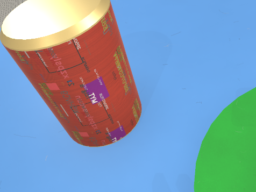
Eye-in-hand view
Between the can near column 76, row 62 and point column 229, row 10, the lens is nearest to the can near column 76, row 62.
distance from point column 174, row 11 to the can near column 76, row 62 is roughly 23.4cm
Point column 174, row 11 is at a depth of 34.1cm.
From the viewpoint of this photo, point column 14, row 123 is 26.2cm away.
